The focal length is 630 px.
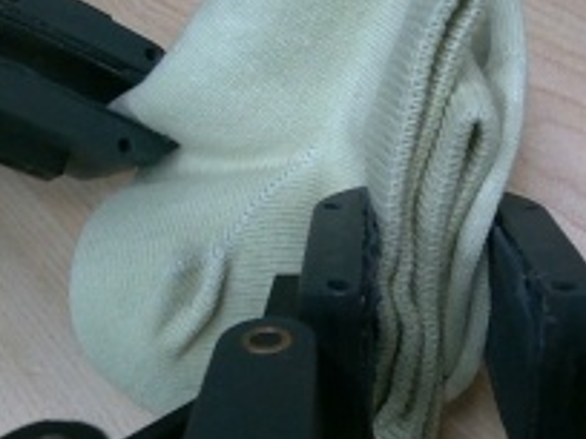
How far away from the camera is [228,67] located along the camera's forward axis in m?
0.102

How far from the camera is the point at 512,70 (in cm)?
8.9

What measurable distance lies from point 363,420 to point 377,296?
1.8 centimetres

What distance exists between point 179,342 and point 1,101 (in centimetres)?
5.4

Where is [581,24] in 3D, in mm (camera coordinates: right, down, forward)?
(60, -41, 123)

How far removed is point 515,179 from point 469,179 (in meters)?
0.040

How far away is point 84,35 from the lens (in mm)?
125

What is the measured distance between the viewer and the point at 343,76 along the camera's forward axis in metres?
0.097

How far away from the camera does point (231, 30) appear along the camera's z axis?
10.1cm

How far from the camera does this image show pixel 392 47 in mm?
91

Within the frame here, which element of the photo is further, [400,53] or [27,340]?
[27,340]

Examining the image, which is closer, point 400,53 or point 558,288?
point 558,288

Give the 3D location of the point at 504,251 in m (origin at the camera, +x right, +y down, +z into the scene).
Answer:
(0.028, 0.004, 0.079)

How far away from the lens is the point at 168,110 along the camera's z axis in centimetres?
11.3

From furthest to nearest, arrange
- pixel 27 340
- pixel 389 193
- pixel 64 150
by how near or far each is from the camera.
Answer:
pixel 27 340 → pixel 64 150 → pixel 389 193

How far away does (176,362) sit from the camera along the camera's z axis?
10.1cm

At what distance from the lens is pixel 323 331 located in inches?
2.72

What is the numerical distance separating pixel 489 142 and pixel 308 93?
3.1cm

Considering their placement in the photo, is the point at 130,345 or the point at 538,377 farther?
the point at 130,345

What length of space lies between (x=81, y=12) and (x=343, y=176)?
0.065 m

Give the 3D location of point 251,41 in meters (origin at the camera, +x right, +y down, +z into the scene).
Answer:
(-0.006, -0.028, 0.100)

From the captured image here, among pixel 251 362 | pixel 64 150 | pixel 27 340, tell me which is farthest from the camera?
pixel 27 340
